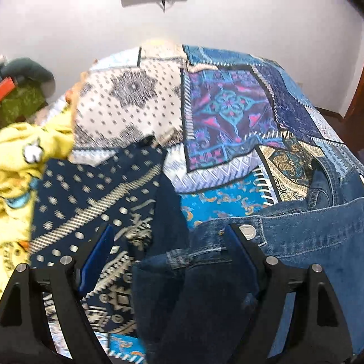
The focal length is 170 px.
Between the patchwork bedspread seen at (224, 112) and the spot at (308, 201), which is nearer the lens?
The spot at (308, 201)
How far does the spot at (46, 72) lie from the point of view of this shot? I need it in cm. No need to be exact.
79 cm
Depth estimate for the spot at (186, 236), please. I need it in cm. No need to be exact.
20 cm
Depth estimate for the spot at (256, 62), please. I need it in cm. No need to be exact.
40 cm
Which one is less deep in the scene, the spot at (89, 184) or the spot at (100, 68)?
The spot at (89, 184)
